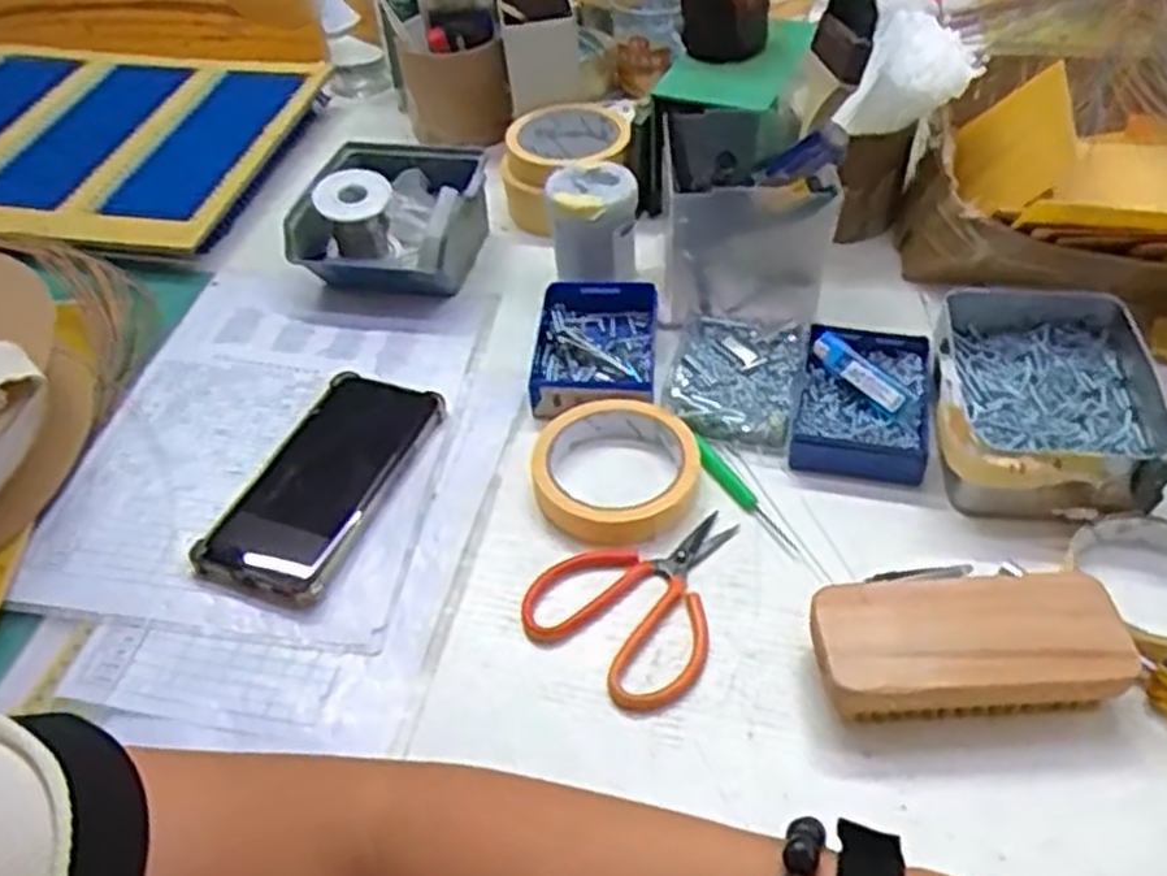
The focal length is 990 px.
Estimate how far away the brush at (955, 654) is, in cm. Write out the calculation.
Edges: (815, 656), (1131, 635)
Actual span parallel to the image plane: about 15.0 cm
Apparent span = sqrt((1131 - 815)^2 + (656 - 635)^2) = 317 px
Depth = focal length * actual span / apparent span = 990 * 15.0 / 317 = 46.8 cm
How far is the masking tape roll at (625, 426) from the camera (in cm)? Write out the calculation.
Edges: (529, 470), (702, 470)
Actual span parallel to the image plane: about 10.0 cm
Apparent span = 702 - 529 = 173 px
Depth = focal length * actual span / apparent span = 990 * 10.0 / 173 = 57.2 cm
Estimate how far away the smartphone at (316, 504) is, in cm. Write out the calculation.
Edges: (388, 382), (241, 591)
Actual span parallel to the image plane: about 15.4 cm
Apparent span = sqrt((388 - 241)^2 + (591 - 382)^2) = 256 px
Depth = focal length * actual span / apparent span = 990 * 15.4 / 256 = 59.6 cm
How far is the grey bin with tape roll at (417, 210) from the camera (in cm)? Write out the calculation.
Edges: (283, 220), (489, 220)
Actual span parallel to the image plane: about 15.2 cm
Apparent span = 489 - 283 = 206 px
Depth = focal length * actual span / apparent span = 990 * 15.2 / 206 = 73.0 cm
